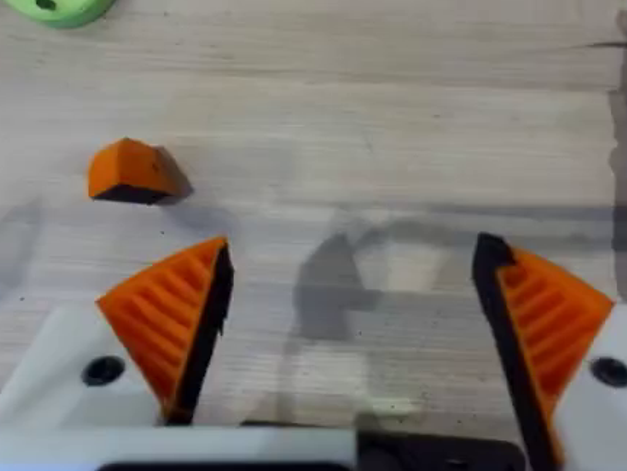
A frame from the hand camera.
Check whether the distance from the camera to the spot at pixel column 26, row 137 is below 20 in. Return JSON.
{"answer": true}

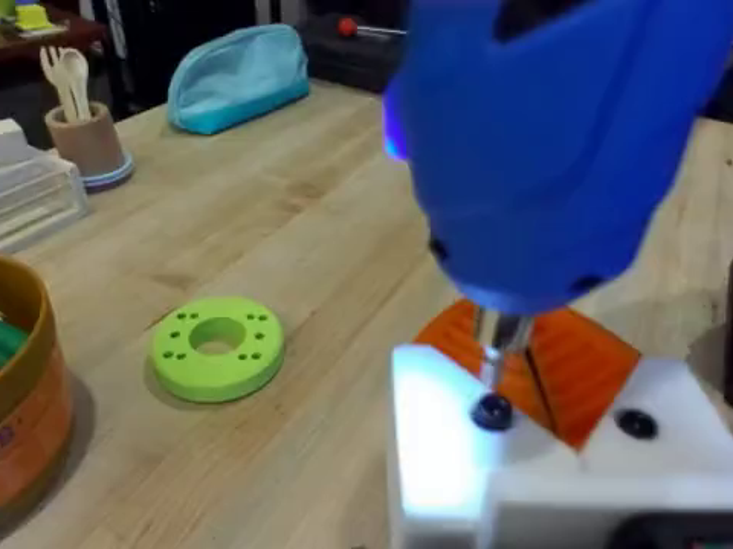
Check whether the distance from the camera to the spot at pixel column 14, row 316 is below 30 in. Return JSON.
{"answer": true}

